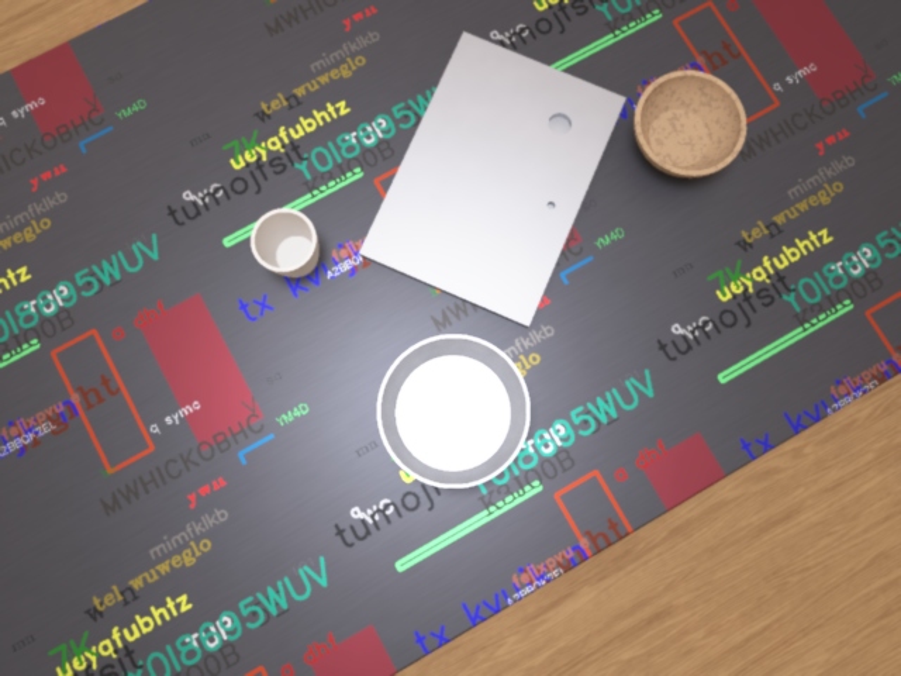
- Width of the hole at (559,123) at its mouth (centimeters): 2.0 cm
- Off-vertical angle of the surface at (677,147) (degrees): 90 degrees
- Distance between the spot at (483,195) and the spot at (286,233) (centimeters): 16.5 cm
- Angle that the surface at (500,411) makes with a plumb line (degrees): 90 degrees
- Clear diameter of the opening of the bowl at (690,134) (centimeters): 8.2 cm
